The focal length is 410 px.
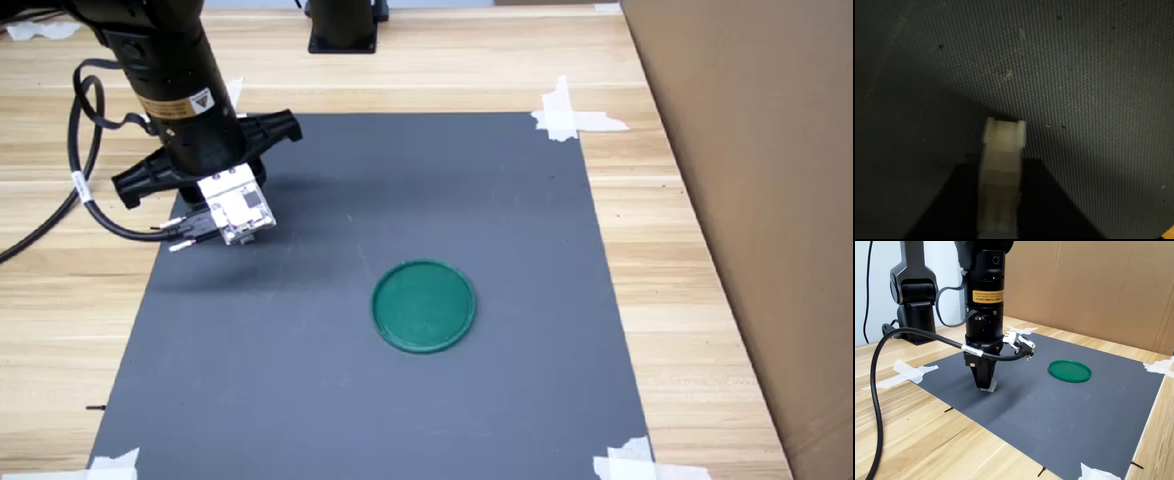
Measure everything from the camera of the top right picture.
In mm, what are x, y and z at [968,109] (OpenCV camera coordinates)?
(-15, -3, 128)

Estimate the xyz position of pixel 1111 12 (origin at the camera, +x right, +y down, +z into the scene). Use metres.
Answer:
(0.027, -0.030, 0.116)

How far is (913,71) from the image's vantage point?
0.12 metres

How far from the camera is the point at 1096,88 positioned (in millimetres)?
126

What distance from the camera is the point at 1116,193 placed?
0.475 feet

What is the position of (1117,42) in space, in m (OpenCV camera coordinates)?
(0.029, -0.022, 0.120)

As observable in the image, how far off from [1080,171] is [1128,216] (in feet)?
0.09

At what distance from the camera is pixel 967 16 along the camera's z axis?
0.11m

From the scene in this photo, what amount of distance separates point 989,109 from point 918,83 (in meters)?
0.02

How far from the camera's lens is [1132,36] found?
119mm

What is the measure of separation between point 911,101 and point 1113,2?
0.216 ft

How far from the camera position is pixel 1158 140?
0.14m

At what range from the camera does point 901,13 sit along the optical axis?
114mm

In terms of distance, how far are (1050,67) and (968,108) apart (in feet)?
0.09

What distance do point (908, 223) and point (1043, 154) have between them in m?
0.06

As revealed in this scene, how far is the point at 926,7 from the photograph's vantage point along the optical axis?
0.11m

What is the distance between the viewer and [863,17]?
114mm
